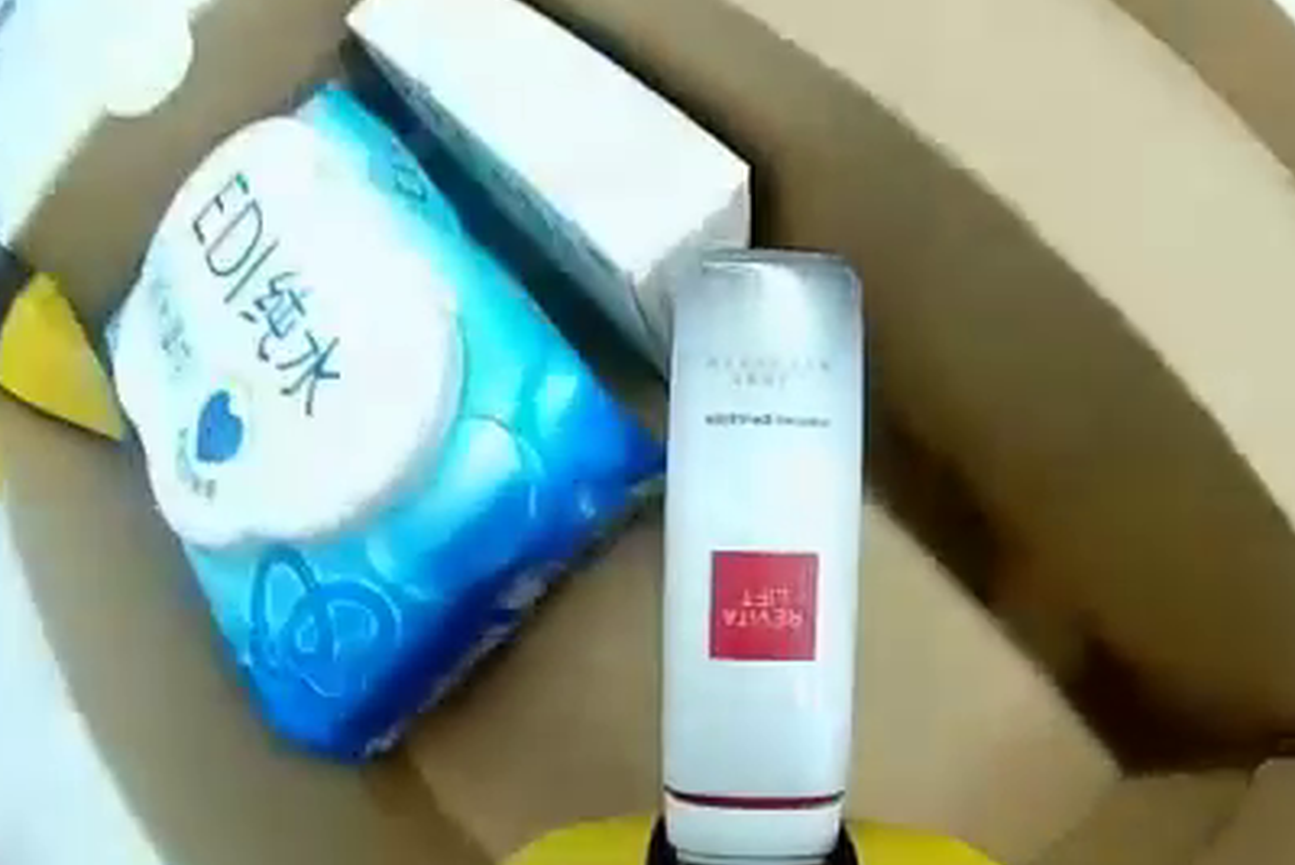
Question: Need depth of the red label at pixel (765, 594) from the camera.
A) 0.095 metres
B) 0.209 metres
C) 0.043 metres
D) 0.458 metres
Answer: A

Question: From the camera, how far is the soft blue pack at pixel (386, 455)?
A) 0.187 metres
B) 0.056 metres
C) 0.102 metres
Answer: C

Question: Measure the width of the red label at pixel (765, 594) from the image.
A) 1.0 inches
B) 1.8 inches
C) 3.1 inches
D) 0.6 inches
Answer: D

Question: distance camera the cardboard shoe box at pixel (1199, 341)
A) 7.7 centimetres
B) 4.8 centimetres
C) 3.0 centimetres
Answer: A

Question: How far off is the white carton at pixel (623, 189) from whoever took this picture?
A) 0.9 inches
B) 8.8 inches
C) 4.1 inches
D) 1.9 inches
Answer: C

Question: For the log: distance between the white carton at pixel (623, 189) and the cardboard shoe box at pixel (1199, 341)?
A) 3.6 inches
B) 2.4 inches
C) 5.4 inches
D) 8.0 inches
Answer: A

